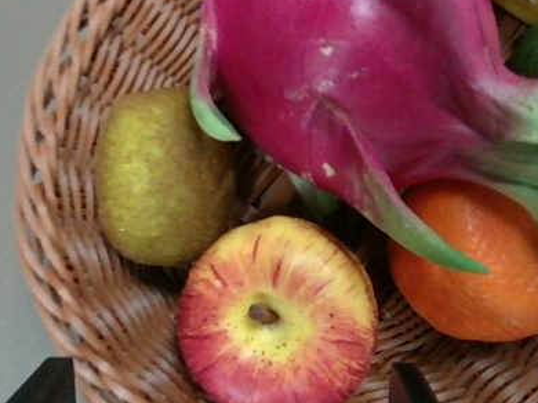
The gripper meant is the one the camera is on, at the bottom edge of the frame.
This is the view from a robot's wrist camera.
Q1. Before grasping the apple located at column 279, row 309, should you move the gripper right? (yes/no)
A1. yes

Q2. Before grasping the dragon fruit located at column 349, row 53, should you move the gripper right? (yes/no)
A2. yes

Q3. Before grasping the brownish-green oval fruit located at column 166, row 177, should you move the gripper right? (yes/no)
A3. no

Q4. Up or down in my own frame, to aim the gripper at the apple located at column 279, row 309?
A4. Go up.

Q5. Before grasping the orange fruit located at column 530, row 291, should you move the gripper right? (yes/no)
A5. yes

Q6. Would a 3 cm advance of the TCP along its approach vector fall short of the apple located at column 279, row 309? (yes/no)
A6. no

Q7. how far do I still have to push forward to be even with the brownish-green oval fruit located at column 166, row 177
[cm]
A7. Around 2.6 cm to go.

